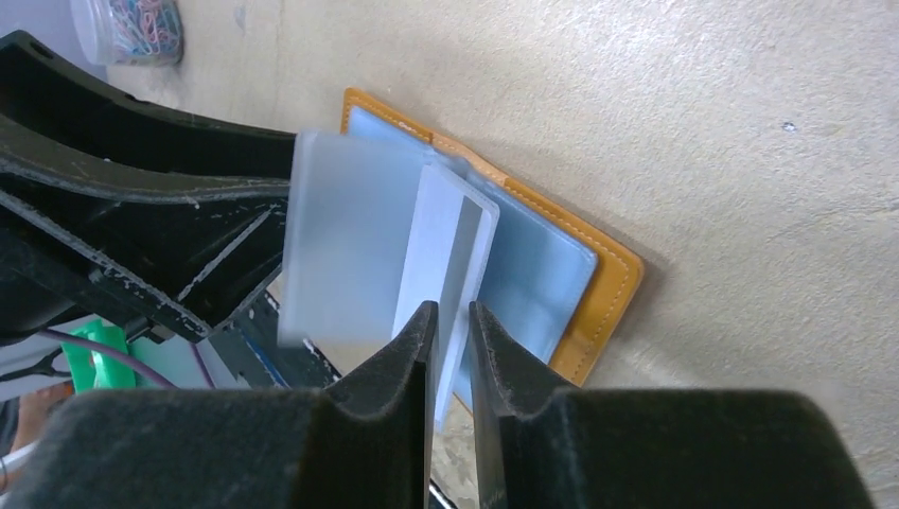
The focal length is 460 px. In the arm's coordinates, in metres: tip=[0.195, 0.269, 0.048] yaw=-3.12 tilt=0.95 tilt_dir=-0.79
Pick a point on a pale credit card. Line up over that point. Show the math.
Pale credit card: pixel (445, 239)
Spot straight below the gripper: (511, 287)
Offset right in the image ~ -0.018 m
Offset up in the image ~ 0.018 m
Image right, in the arm's axes = (cos(yaw), sin(yaw)) = (cos(-3.12), sin(-3.12)) = (-1.000, -0.022)
Image up, in the arm's axes = (-sin(yaw), cos(yaw)) = (0.022, -1.000)
Move = offset right * image right + offset up * image up = -0.018 * (-1.000, -0.022) + 0.018 * (0.022, -1.000) = (0.018, -0.018) m
Goal = tip + move = (0.195, 0.269) + (0.018, -0.018) = (0.213, 0.251) m
Length of the move = sqrt(0.018**2 + (-0.018)**2) = 0.025 m
Lined up to begin with (within 0.02 m)? 0.025 >= 0.02, so no
